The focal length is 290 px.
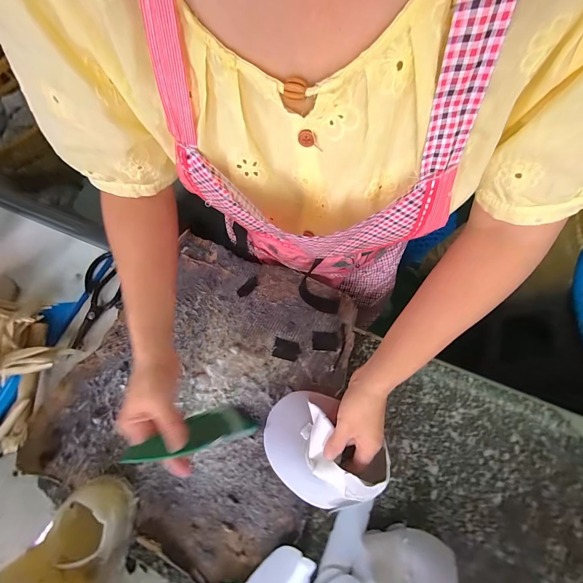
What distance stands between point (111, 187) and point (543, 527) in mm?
652

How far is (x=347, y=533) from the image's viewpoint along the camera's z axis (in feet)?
1.210

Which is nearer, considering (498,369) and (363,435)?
(363,435)

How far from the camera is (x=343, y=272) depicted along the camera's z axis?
1.583 feet

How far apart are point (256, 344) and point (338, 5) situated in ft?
1.277

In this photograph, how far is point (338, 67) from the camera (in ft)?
0.526

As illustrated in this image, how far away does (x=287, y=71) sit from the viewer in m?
0.167

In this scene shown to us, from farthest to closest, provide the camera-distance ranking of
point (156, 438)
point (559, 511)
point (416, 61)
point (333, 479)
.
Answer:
point (559, 511)
point (333, 479)
point (156, 438)
point (416, 61)

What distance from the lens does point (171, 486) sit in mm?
385

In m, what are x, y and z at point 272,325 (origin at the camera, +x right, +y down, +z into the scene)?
(-0.030, 0.055, 0.462)

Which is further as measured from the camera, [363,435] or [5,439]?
[5,439]

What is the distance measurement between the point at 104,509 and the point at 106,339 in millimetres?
216

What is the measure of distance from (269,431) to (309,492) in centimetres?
8.4

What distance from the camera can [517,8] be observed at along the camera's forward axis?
0.126 m

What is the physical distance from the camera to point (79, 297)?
0.496 metres

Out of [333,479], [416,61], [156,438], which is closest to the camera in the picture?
[416,61]

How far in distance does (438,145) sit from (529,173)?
0.247ft

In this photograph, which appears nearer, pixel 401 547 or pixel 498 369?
pixel 401 547

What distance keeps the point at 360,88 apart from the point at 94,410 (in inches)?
19.34

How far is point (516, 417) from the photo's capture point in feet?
1.368

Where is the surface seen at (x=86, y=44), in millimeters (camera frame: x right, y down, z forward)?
(-121, -146, 171)

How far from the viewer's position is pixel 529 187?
0.205 meters

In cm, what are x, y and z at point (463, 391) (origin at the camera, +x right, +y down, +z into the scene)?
(25.6, 14.9, 42.9)
